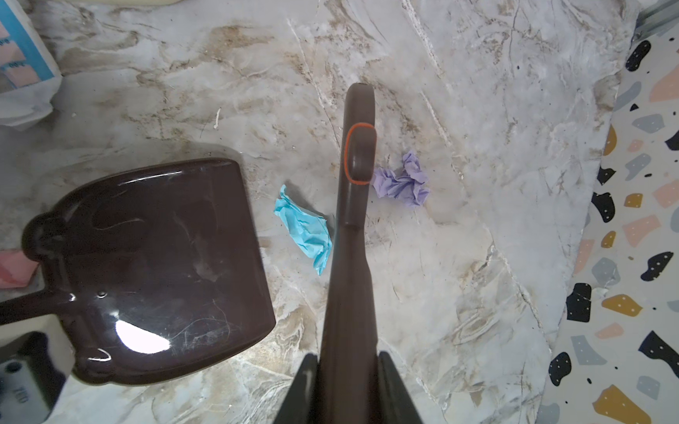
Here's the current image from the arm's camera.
the surface at (x=382, y=55) camera distance (cm): 29.3
3D distance between the surface at (x=162, y=158) and the brown brush near (x=352, y=228) (cm): 20.3
the brown brush near (x=352, y=228) distance from lens (cm): 14.2
the surface at (x=322, y=125) z-depth (cm): 27.8
closer: the surface at (x=604, y=51) or the surface at (x=222, y=164): surface at (x=222, y=164)
sensor-to-surface at (x=162, y=158) distance (cm): 24.4
